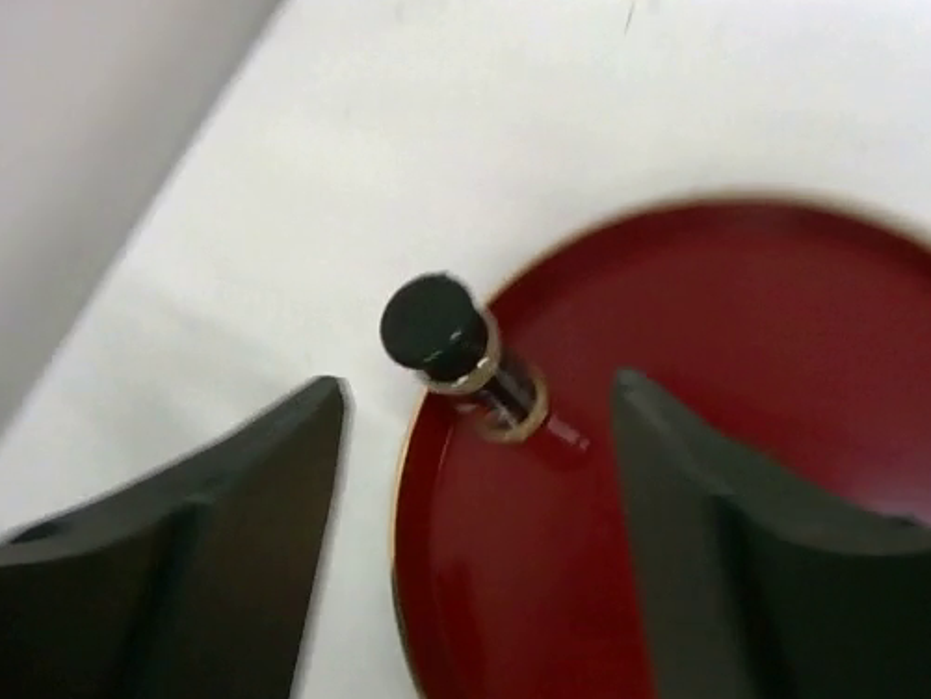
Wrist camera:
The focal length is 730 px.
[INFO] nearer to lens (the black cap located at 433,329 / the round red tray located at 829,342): black cap
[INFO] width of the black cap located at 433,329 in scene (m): 0.037
